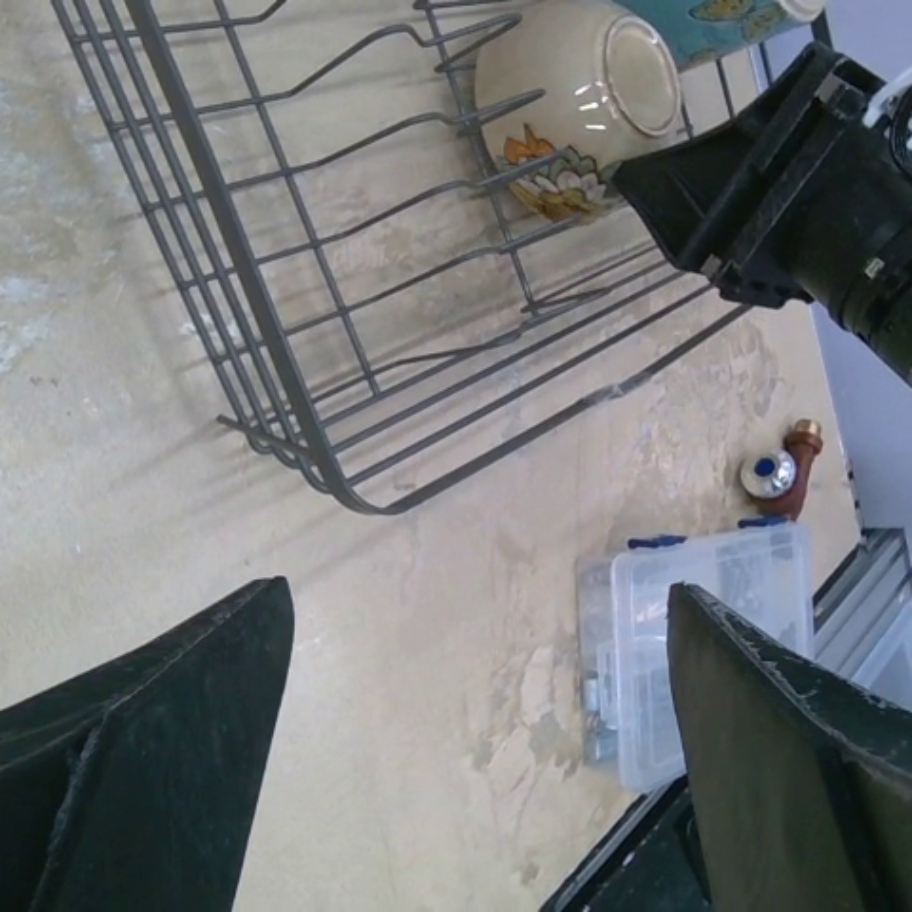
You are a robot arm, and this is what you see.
Are the gripper fingertips closer than 10 centimeters to the white bowl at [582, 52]?
No
How far in the gripper's pointing direction does the dish rack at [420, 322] lie beyond the fingertips, in cm?
24
Looking at the image, is the dish rack situated on the gripper's left or right?
left
